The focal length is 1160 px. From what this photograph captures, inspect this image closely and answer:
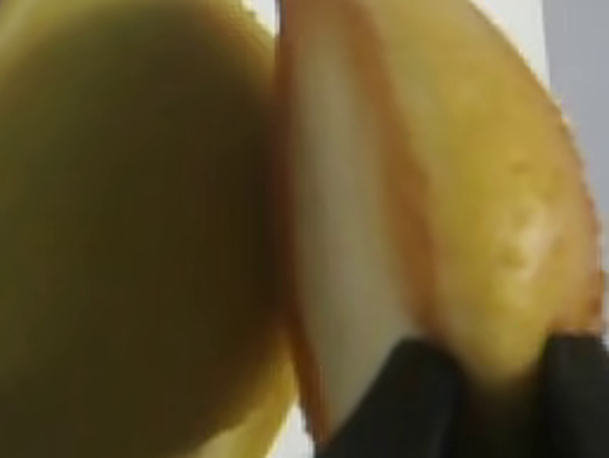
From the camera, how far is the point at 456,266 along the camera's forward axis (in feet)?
0.352

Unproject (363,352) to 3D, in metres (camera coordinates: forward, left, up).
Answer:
(0.124, -0.006, -0.013)

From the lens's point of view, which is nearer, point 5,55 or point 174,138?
point 5,55

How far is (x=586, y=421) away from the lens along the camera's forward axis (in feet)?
0.311

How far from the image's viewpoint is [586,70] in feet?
1.066

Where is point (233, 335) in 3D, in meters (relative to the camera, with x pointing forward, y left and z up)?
(0.177, 0.010, -0.016)

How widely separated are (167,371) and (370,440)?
0.078m

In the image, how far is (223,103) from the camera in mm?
168

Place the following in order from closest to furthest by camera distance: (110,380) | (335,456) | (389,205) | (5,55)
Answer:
(335,456) → (389,205) → (5,55) → (110,380)

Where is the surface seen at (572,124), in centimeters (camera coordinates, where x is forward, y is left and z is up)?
(33.3, -7.8, 3.1)

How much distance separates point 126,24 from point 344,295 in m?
0.050

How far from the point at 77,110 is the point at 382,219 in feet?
0.168

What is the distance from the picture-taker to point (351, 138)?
12.1 cm

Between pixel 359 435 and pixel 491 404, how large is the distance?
1.7cm

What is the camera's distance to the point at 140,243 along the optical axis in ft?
0.527

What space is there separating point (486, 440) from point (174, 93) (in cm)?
7.4

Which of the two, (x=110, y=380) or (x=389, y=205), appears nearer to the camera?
(x=389, y=205)

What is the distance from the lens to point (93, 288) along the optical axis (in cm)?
15.7

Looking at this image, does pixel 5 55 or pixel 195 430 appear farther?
pixel 195 430

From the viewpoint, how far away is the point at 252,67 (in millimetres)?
172

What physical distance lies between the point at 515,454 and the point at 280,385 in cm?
8.2

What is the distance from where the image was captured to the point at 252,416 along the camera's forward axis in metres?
0.184

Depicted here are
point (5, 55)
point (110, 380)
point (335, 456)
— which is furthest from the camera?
point (110, 380)
